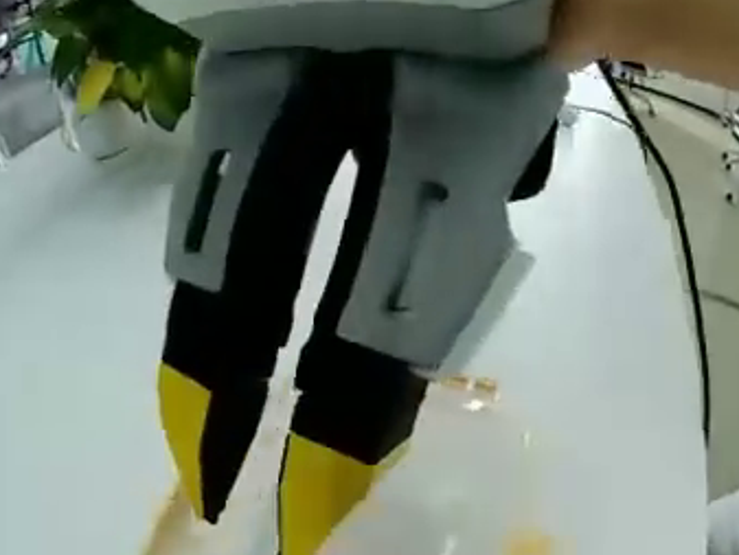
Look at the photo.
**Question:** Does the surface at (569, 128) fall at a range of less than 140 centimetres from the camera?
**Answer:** yes

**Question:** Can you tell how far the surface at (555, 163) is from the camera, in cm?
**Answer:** approx. 52.8 centimetres

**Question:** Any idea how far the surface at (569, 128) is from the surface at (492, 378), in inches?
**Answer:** approx. 21.1 inches

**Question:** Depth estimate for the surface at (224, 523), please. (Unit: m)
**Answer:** approx. 0.199 metres

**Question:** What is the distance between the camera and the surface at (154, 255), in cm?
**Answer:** approx. 39.4 centimetres

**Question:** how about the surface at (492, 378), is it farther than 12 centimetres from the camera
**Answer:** yes

